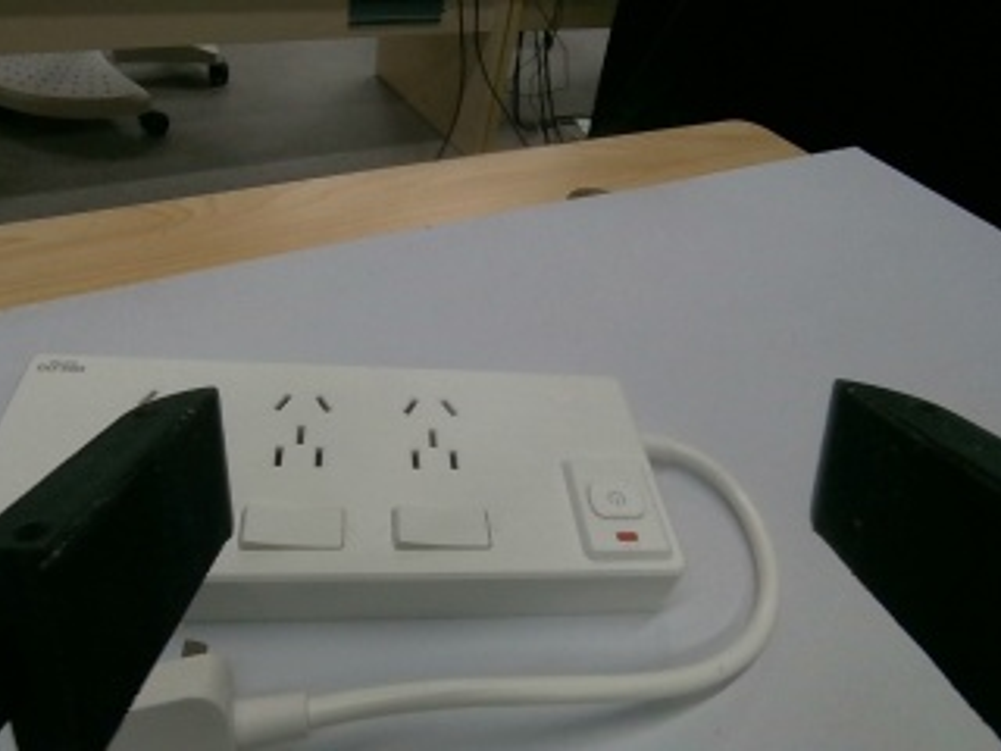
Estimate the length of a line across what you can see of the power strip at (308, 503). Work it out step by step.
True size: about 8.6 cm
Endpoints: (304, 619), (314, 369)
Apparent size = sqrt((314 - 304)^2 + (619 - 369)^2) = 250 px
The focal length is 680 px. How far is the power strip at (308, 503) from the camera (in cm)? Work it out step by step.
Distance from the camera = focal length * true size / apparent size = 680 * 8.6 / 250 = 23.4 cm
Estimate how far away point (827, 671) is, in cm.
21.8
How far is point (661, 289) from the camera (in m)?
0.358
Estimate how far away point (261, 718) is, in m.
0.160
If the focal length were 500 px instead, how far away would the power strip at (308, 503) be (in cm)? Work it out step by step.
Distance from the camera = focal length * true size / apparent size = 500 * 8.6 / 250 = 17.2 cm
